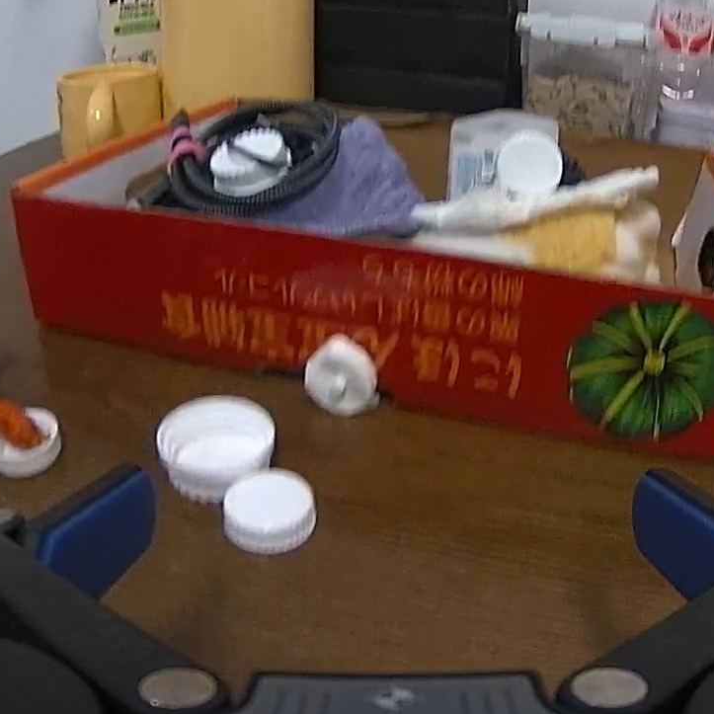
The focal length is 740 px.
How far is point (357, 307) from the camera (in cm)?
27.0
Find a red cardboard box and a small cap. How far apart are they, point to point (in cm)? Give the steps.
Red cardboard box: pixel (595, 359), depth ≈ 25.0 cm
Small cap: pixel (272, 515), depth ≈ 21.8 cm
Difference in the image plane ≈ 11.7 cm
Depth difference = 25.0 - 21.8 = 3.2 cm
Straight-line distance = √(difference in the image plane² + depth difference²) = √(11.7² + 3.2²) = 12.1 cm
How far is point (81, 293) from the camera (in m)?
0.314
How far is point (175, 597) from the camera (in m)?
0.196
